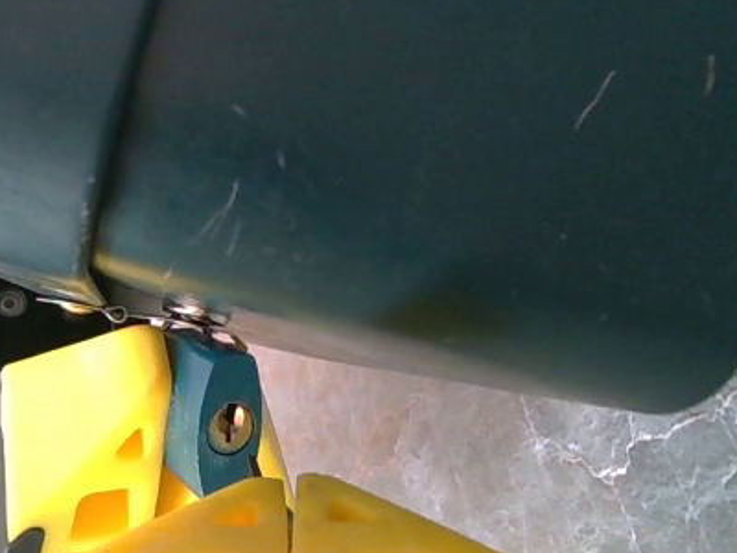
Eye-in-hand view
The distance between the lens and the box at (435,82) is 6 cm.
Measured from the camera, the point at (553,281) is 6 cm away.
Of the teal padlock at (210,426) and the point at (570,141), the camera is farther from the teal padlock at (210,426).
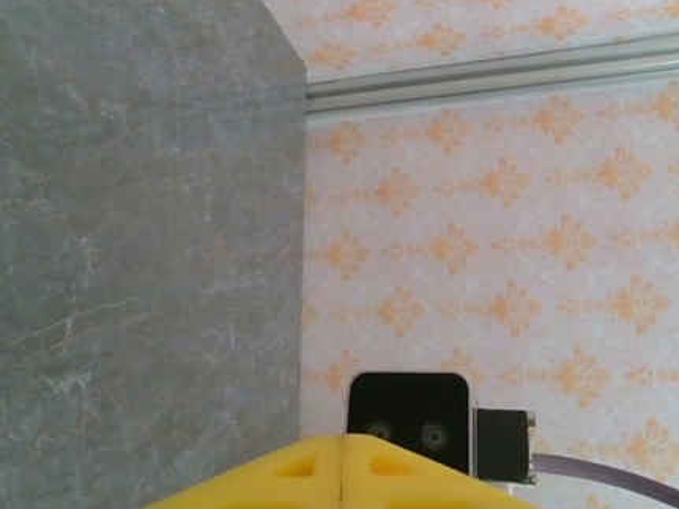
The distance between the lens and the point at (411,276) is 70 cm.
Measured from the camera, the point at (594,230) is 66 cm away.
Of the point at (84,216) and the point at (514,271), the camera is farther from the point at (514,271).
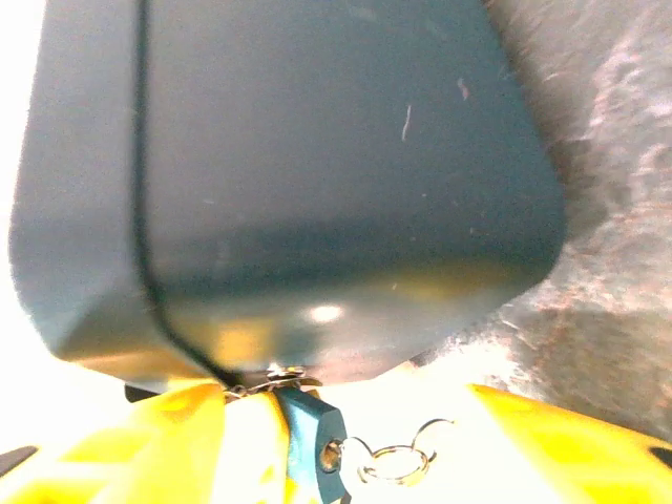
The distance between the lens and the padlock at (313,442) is 11 cm.
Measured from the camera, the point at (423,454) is 18 cm away.
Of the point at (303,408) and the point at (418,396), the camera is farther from the point at (418,396).
